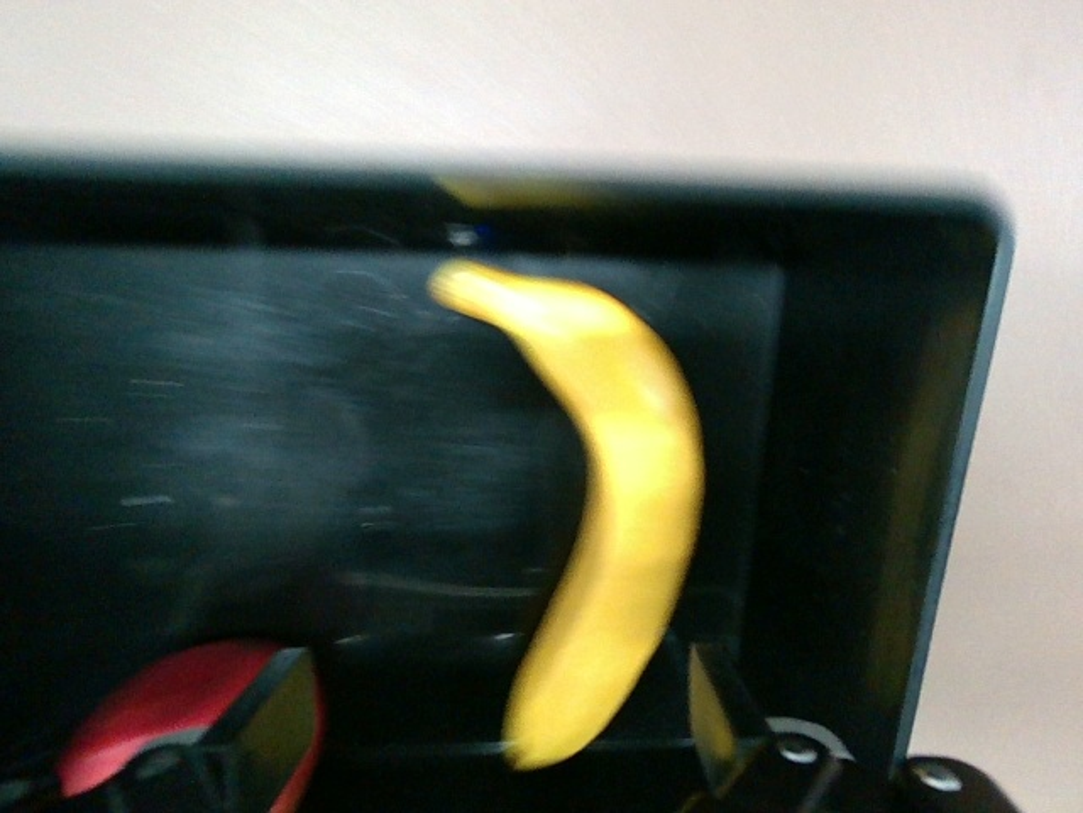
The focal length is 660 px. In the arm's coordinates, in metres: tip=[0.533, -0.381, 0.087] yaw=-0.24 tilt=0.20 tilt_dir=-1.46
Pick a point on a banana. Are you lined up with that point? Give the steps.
Banana: at (603, 363)
Spot straight below the gripper: (502, 508)
Offset right in the picture ≈ 0.033 m
Offset up in the picture ≈ 0.065 m
Picture right, in the arm's axes = (cos(yaw), sin(yaw)) = (cos(-0.24), sin(-0.24)) = (0.971, -0.238)
Picture up, in the arm's axes = (-sin(yaw), cos(yaw)) = (0.238, 0.971)
Move = offset right × picture right + offset up × picture up = 0.033 × (0.971, -0.238) + 0.065 × (0.238, 0.971) = (0.048, 0.055) m
Goal = tip + move = (0.533, -0.381) + (0.048, 0.055) = (0.581, -0.326) m
Length of the move = √(0.048² + 0.055²) = 0.073 m
Lined up (within 0.02 m)? 0.073 ≥ 0.02, so no
